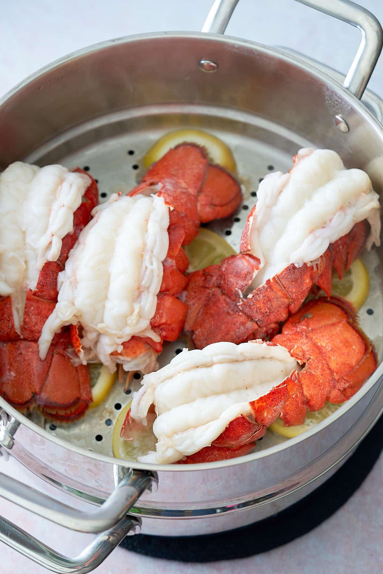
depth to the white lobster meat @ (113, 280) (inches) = 19.8
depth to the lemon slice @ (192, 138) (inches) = 23.5
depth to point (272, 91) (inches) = 22.5
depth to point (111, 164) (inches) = 23.8
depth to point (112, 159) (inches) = 23.9
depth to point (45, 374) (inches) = 20.3
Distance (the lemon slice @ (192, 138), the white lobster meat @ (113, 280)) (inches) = 5.6
